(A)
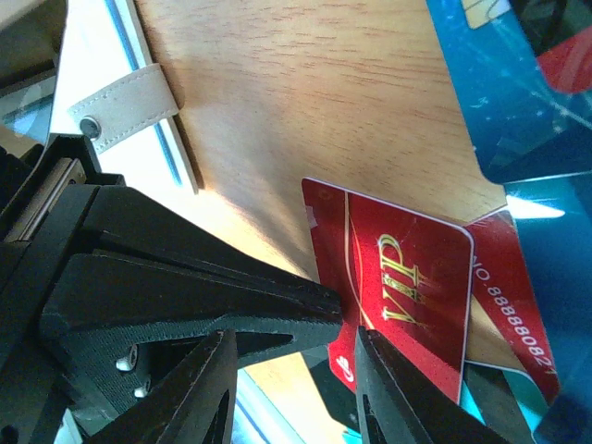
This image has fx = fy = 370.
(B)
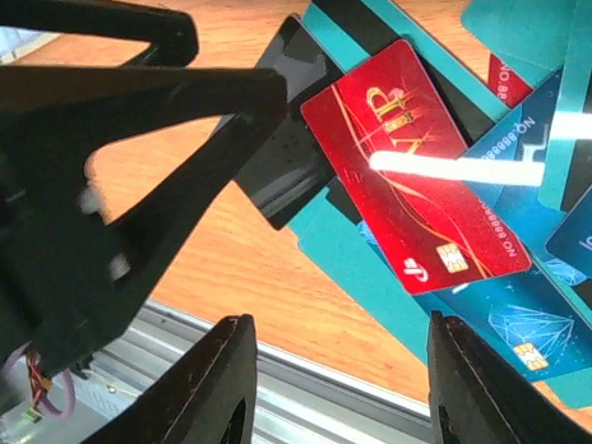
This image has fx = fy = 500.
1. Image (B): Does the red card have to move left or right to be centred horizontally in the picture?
Left
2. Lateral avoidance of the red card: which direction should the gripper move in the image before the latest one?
Left
